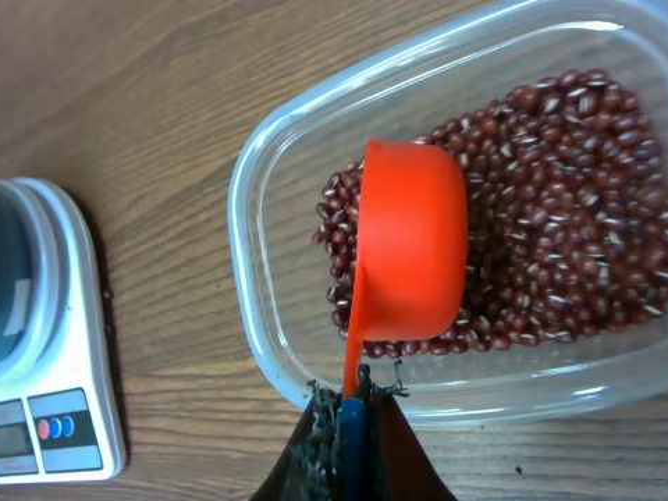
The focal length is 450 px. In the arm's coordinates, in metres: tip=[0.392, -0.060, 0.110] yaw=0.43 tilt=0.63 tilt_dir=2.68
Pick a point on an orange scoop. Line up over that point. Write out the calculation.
Orange scoop: pixel (412, 216)
Spot straight below the gripper: (461, 349)
Gap right in the picture ≈ 0.003 m
Gap up in the picture ≈ 0.044 m
Picture right, in the arm's axes = (cos(yaw), sin(yaw)) = (cos(0.43), sin(0.43)) = (0.909, 0.417)
Picture up, in the arm's axes = (-sin(yaw), cos(yaw)) = (-0.417, 0.909)
Move = gap right * picture right + gap up * picture up = 0.003 * (0.909, 0.417) + 0.044 * (-0.417, 0.909) = (-0.016, 0.041) m
New position = tip + move = (0.392, -0.060) + (-0.016, 0.041) = (0.376, -0.019) m
Length of the move = sqrt((-0.016)^2 + 0.041^2) = 0.044 m
Already lined up (within 0.02 m)? 0.044 >= 0.02, so no
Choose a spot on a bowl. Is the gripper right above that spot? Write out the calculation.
Bowl: pixel (517, 42)
Spot straight below the gripper: (461, 349)
Gap right in the picture ≈ 0.025 m
Gap up in the picture ≈ 0.104 m
Picture right, in the arm's axes = (cos(yaw), sin(yaw)) = (cos(0.43), sin(0.43)) = (0.909, 0.417)
Picture up, in the arm's axes = (-sin(yaw), cos(yaw)) = (-0.417, 0.909)
Move = gap right * picture right + gap up * picture up = 0.025 * (0.909, 0.417) + 0.104 * (-0.417, 0.909) = (-0.021, 0.105) m
New position = tip + move = (0.392, -0.060) + (-0.021, 0.105) = (0.371, 0.045) m
Length of the move = sqrt((-0.021)^2 + 0.105^2) = 0.107 m
Lined up (within 0.02 m)? 0.107 >= 0.02, so no
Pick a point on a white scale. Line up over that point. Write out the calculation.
White scale: pixel (41, 402)
Spot straight below the gripper: (461, 349)
Gap right in the picture ≈ -0.298 m
Gap up in the picture ≈ -0.064 m
Picture right, in the arm's axes = (cos(yaw), sin(yaw)) = (cos(0.43), sin(0.43)) = (0.909, 0.417)
Picture up, in the arm's axes = (-sin(yaw), cos(yaw)) = (-0.417, 0.909)
Move = gap right * picture right + gap up * picture up = -0.298 * (0.909, 0.417) + (-0.064) * (-0.417, 0.909) = (-0.244, -0.182) m
New position = tip + move = (0.392, -0.060) + (-0.244, -0.182) = (0.148, -0.242) m
Length of the move = sqrt((-0.244)^2 + (-0.182)^2) = 0.304 m
Already lined up (within 0.02 m)? 0.304 >= 0.02, so no
